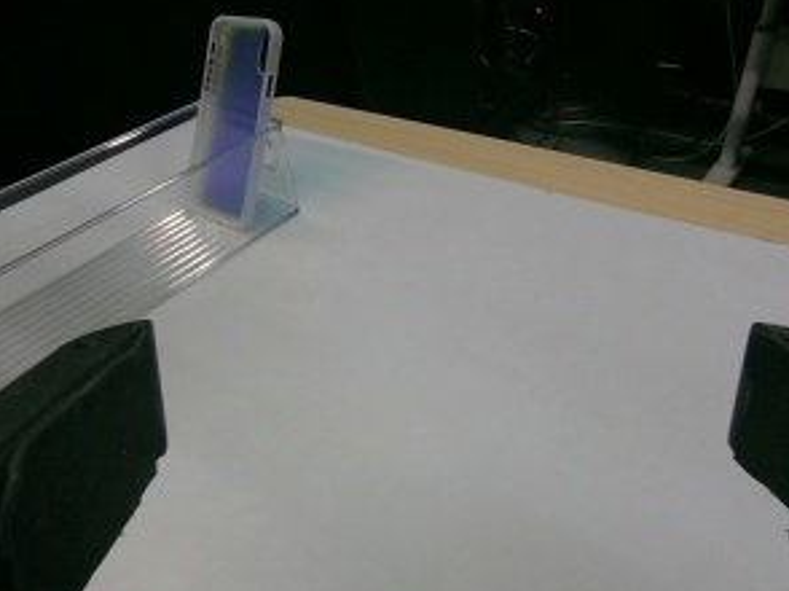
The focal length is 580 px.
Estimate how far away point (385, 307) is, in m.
0.353
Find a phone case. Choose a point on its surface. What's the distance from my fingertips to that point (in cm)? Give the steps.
Where the fingertips would meet: at (439, 347), depth ≈ 11.2 cm
Phone case: at (245, 38), depth ≈ 40.9 cm
Forward = object depth - fingertip depth = 40.9 - 11.2 = 29.7 cm
Right of the fingertips ≈ -11.2 cm
Down from the fingertips ≈ -19.5 cm
Distance = sqrt(forward^2 + right^2 + down^2) = sqrt(29.7^2 + (-11.2)^2 + (-19.5)^2) = 37.3 cm
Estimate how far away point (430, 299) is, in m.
0.354
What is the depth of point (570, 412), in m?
0.280
